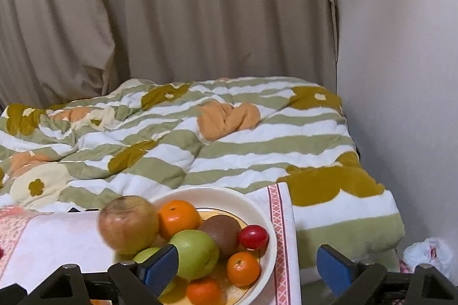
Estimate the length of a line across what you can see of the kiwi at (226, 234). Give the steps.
True span ≈ 5.0 cm
Edge pixels: (212, 215), (237, 249)
Span in the image = √((237 - 212)² + (249 - 215)²) = 42 px
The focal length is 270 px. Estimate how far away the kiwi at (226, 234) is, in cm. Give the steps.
Depth = focal length · true span / span in the image = 270 · 5.0 / 42 = 32.1 cm
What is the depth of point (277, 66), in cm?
134.8
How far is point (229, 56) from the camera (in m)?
1.293
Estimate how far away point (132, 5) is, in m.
1.022
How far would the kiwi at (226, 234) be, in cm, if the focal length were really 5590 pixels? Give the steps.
Depth = focal length · true span / span in the image = 5590 · 5.0 / 42 = 665.5 cm
